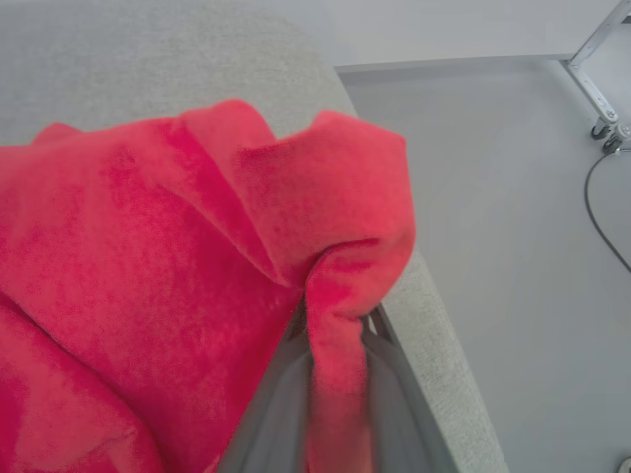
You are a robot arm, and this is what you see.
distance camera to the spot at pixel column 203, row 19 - 10.6 in
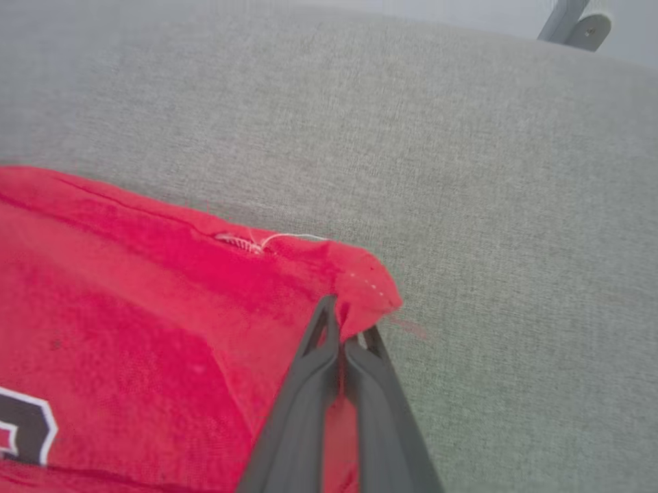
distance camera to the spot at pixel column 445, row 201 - 7.4 in
